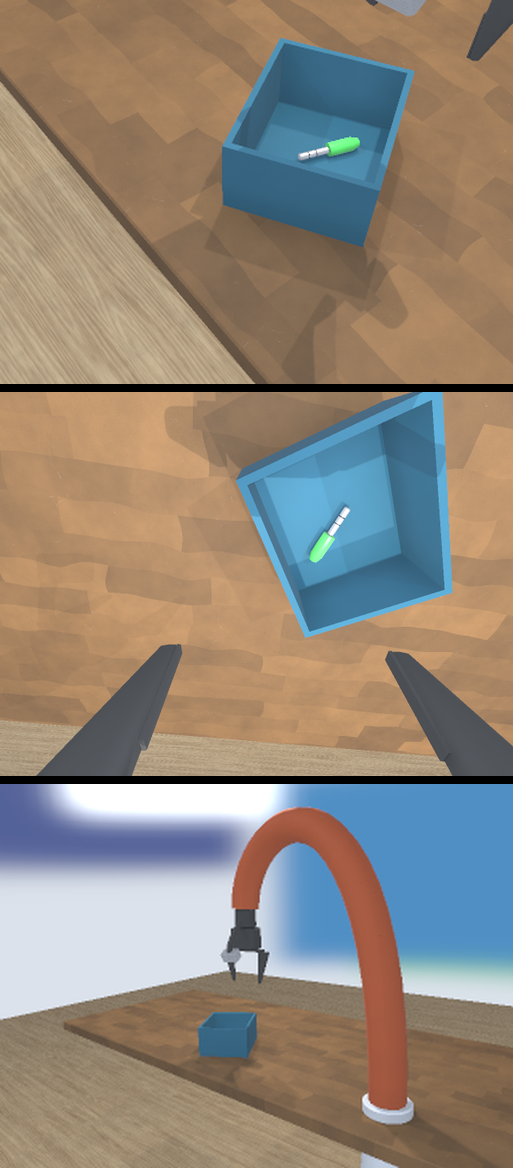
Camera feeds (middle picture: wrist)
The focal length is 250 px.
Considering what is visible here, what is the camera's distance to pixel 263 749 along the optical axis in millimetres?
2151

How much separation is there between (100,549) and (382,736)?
53.4 cm

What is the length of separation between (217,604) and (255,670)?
0.414 ft

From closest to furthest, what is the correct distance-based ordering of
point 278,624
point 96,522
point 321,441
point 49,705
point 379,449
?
1. point 321,441
2. point 379,449
3. point 96,522
4. point 278,624
5. point 49,705

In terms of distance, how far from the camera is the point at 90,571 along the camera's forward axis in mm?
285

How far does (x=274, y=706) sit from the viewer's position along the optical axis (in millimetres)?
409

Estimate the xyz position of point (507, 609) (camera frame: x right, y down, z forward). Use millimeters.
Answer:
(307, 31, 308)

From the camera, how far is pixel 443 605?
1.003ft

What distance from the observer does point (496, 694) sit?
0.39m

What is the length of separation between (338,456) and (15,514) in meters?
0.32

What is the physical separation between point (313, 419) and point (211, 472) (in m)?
0.10

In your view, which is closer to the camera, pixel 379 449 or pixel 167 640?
pixel 379 449

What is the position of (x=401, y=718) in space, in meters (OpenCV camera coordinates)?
(0.243, 0.227, 0.422)

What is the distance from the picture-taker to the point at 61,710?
1.370 feet

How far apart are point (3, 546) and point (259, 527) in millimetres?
290

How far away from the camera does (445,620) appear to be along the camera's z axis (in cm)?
31.7

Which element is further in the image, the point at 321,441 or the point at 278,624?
the point at 278,624

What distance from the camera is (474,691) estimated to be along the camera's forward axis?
38.5 cm

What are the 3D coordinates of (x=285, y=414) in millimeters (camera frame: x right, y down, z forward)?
(24, -142, 209)

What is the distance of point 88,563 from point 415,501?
1.077ft

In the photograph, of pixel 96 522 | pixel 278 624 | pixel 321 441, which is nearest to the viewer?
pixel 321 441

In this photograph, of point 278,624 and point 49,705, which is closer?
point 278,624

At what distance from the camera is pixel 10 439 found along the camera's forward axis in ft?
0.72
